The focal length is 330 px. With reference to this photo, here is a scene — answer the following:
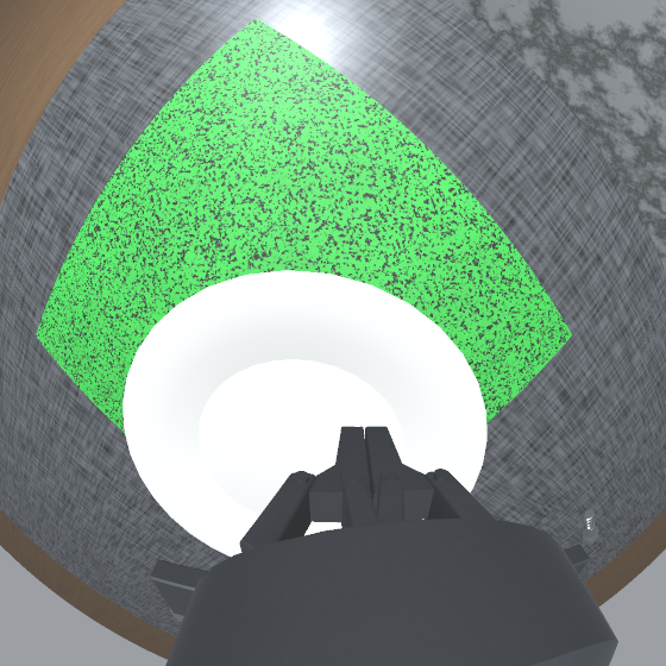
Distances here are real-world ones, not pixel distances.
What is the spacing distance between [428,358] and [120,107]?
9.80 inches

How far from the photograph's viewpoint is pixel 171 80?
140 mm

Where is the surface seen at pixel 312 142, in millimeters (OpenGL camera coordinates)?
(-11, 102, -154)

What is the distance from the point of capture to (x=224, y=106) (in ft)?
0.481

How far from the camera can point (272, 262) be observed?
17.2 centimetres

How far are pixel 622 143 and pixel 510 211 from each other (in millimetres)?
366

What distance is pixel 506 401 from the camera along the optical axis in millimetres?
194

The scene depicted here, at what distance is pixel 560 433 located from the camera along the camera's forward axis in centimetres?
20.3

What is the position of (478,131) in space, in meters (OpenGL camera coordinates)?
(0.084, 0.116, -0.149)

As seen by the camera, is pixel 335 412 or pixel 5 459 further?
pixel 5 459

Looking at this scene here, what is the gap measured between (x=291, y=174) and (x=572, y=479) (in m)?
0.329

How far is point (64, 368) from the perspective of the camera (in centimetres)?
19.2

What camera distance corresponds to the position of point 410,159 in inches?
6.13

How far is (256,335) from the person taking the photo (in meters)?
0.173

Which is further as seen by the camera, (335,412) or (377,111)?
(335,412)

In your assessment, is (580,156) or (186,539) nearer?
(580,156)

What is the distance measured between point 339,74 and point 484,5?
1.171 feet
